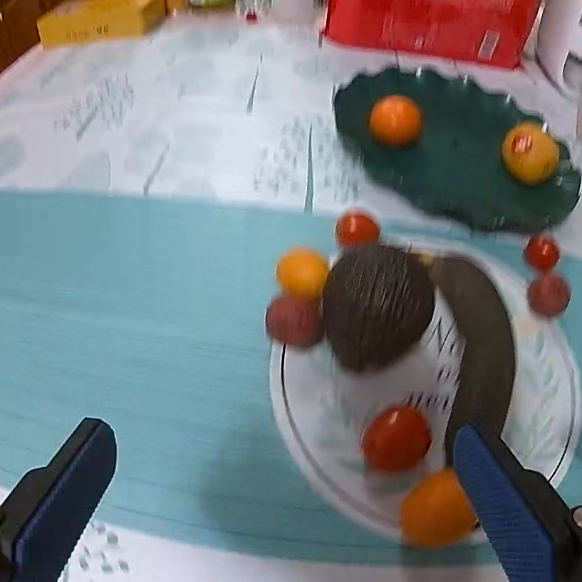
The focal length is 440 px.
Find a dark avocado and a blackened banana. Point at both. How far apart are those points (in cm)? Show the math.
Dark avocado: at (379, 306), depth ≈ 20.9 cm
Blackened banana: at (482, 342), depth ≈ 22.3 cm
Difference across the image ≈ 6.7 cm
Depth difference = 22.3 - 20.9 = 1.4 cm
Total distance = √(difference across the image² + depth difference²) = √(6.7² + 1.4²) = 6.8 cm
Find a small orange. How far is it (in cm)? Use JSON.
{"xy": [436, 509], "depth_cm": 16.9}
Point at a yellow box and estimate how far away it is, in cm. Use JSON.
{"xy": [101, 21], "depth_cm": 49.1}
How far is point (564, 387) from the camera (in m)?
0.24
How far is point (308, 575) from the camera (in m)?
0.18
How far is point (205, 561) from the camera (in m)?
0.18
